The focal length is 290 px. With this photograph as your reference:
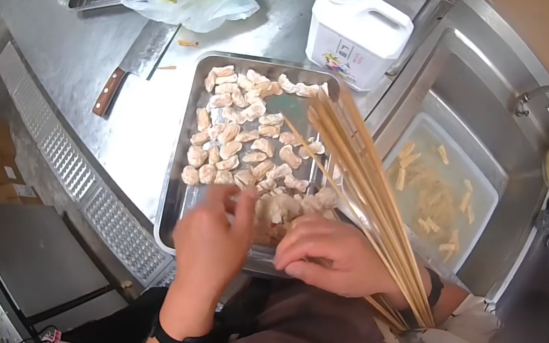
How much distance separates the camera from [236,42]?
1.896 ft

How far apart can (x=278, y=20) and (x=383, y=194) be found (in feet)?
1.554

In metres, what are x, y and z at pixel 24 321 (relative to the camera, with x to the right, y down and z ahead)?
(-0.849, 0.564, 0.621)

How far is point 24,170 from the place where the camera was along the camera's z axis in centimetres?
149.2

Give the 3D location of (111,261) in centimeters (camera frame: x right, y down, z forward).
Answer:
(-93.4, 55.1, 144.5)

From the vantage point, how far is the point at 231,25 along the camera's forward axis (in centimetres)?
58.9

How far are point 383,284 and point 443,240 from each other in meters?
0.563

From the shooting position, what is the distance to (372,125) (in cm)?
56.4

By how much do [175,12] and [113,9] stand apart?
0.286 m

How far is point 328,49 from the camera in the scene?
0.461 m

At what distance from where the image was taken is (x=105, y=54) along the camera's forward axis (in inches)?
23.34

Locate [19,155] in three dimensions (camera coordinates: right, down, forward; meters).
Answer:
(-1.866, -0.073, 1.512)

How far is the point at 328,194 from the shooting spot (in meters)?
0.465

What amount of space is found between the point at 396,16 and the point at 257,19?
361mm

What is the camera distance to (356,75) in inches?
19.34

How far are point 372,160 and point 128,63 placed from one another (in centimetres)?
57.1

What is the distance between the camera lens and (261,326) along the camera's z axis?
0.325 meters
